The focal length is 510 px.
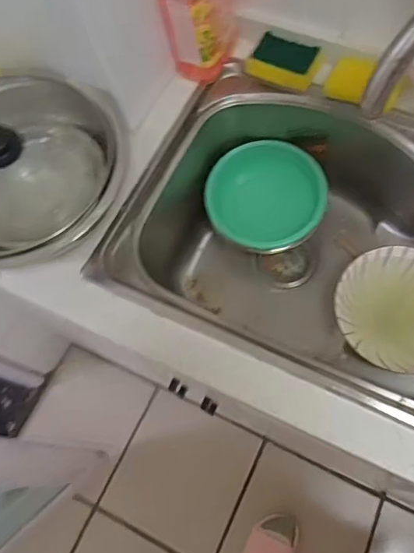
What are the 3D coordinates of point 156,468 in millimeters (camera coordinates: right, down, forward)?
(-120, 463, 1316)

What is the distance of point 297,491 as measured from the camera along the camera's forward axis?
1272mm

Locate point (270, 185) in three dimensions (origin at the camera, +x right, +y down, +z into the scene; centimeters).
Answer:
(11.1, -15.9, 86.7)

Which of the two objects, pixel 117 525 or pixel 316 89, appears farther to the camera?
pixel 117 525

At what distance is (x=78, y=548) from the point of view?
1.289 metres

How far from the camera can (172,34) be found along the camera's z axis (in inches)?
27.72

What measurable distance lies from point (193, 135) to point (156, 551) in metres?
0.983

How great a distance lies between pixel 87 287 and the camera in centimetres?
65.7

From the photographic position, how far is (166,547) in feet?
4.134

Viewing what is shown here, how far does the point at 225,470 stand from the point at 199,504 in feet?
0.308

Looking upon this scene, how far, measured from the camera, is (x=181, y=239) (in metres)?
0.866

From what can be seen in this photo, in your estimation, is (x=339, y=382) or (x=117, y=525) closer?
(x=339, y=382)

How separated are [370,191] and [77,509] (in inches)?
39.82

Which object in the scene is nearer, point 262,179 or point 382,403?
point 382,403

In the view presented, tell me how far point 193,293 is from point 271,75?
0.388 m

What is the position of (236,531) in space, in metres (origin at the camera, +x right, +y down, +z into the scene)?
(0.075, 0.588, 1.254)

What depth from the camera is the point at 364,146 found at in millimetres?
839

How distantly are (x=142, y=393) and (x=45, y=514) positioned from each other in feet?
1.104

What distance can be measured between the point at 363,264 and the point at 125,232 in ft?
1.223

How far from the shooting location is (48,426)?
1.372 metres

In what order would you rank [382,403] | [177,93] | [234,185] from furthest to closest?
[234,185], [177,93], [382,403]

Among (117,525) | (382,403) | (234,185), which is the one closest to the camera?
(382,403)

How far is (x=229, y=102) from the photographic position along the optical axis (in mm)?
764
